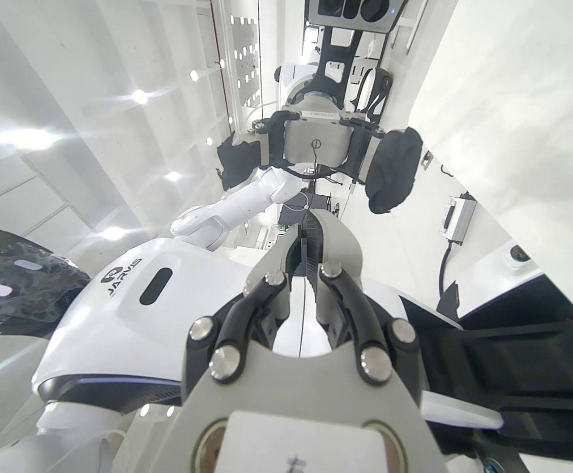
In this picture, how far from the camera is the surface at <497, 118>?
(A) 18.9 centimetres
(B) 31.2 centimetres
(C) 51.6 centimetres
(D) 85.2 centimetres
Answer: (B) 31.2 centimetres
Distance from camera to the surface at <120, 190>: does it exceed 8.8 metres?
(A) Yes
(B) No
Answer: (B) No
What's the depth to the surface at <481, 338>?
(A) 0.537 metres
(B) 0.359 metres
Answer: (A) 0.537 metres
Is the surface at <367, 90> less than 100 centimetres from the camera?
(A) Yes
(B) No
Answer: (B) No
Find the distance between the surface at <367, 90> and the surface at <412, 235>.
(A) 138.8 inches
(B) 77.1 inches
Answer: (B) 77.1 inches
